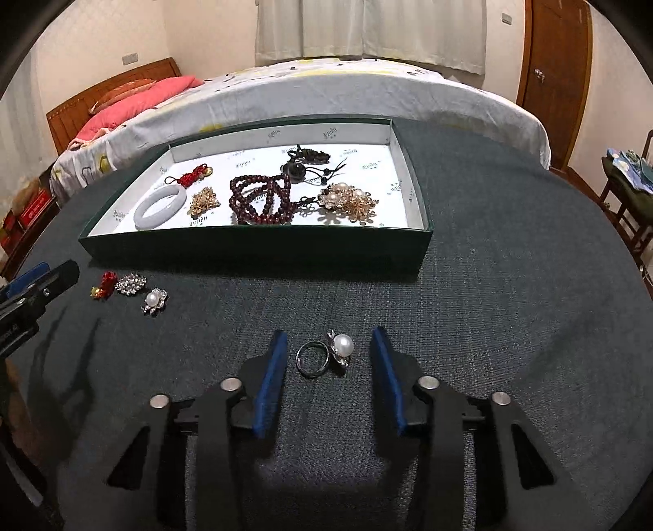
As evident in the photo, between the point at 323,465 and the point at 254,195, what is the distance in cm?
21.1

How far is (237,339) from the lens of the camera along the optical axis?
131 millimetres

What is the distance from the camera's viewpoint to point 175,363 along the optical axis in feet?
0.397

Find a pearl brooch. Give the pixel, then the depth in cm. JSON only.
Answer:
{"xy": [154, 301], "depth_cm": 14.3}

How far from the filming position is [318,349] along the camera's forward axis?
12.6 cm

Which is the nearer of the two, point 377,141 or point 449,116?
point 377,141

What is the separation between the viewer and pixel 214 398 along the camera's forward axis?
6.5 centimetres

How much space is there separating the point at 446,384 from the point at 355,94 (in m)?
0.539

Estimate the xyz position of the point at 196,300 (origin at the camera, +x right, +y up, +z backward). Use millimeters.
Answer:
(-88, -18, -149)

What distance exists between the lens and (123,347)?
0.125m

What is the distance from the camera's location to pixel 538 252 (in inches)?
6.31

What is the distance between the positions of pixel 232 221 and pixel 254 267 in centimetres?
6.0

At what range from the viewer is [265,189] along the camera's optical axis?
8.61 inches

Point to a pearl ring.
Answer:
[327,353]

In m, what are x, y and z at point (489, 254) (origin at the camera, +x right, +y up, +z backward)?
(0.119, 0.015, -0.161)

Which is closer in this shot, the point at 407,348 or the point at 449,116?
the point at 407,348

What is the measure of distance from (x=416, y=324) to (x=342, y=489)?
0.094 m

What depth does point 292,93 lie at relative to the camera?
1.438ft

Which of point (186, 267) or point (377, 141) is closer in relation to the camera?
point (186, 267)

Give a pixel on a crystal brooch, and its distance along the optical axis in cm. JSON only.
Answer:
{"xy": [131, 283], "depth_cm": 15.3}
